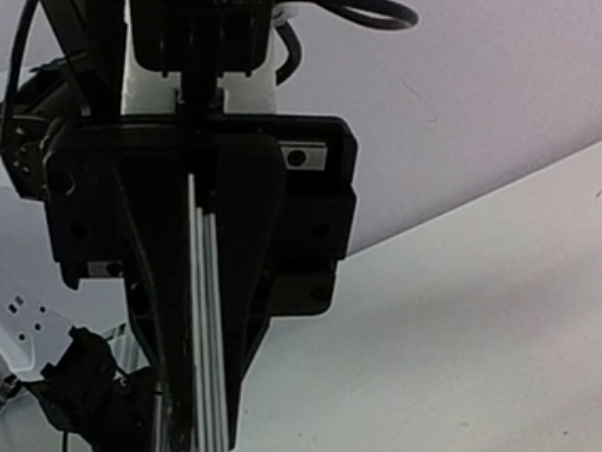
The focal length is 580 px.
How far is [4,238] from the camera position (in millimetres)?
654

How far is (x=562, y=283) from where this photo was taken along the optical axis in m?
0.527

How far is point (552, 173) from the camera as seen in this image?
0.665m

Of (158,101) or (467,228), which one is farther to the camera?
(467,228)

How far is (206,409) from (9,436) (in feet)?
2.360

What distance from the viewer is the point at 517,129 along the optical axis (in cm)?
67.4

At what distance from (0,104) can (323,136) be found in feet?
0.652

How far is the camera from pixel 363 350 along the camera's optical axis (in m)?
0.570

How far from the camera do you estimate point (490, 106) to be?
2.152 ft

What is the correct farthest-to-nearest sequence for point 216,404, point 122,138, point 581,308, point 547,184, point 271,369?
point 547,184, point 271,369, point 581,308, point 122,138, point 216,404

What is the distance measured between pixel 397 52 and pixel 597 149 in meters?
0.287

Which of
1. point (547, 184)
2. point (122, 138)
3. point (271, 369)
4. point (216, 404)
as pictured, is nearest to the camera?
point (216, 404)

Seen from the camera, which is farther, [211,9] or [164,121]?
[164,121]

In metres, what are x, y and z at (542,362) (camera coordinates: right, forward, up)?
(0.214, 0.465, -0.114)

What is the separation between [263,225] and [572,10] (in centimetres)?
62.9

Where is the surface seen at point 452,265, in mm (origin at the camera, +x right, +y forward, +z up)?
(166, 616, -41)

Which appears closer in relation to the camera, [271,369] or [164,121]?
[164,121]

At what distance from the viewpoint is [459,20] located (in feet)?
1.981

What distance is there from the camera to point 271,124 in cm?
18.1

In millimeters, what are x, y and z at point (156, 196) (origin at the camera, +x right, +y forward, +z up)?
(-38, 150, 8)

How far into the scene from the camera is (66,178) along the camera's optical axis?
0.162 meters

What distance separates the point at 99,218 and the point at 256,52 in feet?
0.230

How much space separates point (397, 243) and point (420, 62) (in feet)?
0.703
